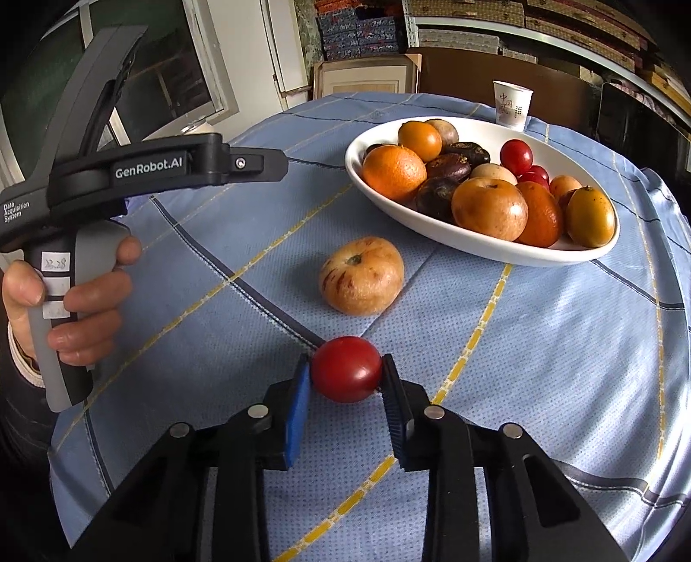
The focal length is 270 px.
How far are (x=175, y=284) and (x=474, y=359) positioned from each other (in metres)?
0.23

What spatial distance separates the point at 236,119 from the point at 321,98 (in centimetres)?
85.4

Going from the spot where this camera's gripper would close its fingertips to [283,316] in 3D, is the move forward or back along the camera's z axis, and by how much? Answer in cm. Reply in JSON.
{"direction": "forward", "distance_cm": 2.9}

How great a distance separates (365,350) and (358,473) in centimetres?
5.6

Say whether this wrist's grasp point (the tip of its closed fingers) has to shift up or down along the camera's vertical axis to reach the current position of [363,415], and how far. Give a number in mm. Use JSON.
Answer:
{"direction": "down", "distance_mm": 20}

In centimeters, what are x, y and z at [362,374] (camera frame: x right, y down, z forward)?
(0.6, 3.2, 10.4)

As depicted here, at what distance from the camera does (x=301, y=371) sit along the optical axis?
0.342ft

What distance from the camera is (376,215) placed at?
0.21 metres

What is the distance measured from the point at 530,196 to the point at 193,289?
0.816ft

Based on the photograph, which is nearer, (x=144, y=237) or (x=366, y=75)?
(x=144, y=237)

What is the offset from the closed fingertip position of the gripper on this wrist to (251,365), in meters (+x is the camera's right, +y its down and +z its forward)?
(-0.055, 0.003, 0.010)

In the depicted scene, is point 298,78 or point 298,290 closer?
point 298,290

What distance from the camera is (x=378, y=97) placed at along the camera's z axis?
19.67 inches

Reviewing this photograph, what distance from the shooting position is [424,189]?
0.17 m

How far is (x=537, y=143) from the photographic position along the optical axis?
218 mm

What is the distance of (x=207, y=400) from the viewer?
12.7 centimetres

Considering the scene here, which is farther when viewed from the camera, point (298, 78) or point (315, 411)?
point (298, 78)

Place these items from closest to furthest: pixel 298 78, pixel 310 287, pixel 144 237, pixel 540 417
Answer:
pixel 540 417 → pixel 310 287 → pixel 144 237 → pixel 298 78

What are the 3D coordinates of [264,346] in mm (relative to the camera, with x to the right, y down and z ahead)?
(-48, 29, 146)

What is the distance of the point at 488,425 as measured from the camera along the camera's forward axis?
102 millimetres

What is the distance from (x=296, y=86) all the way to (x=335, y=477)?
174.2 centimetres

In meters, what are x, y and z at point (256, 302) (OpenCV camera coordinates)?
(-0.060, 0.005, 0.168)

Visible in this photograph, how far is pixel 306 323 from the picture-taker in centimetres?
15.3

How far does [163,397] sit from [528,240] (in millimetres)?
248

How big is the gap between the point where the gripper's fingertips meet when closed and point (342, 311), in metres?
0.03

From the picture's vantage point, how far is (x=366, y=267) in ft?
0.43

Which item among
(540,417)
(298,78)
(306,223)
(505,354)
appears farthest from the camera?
(298,78)
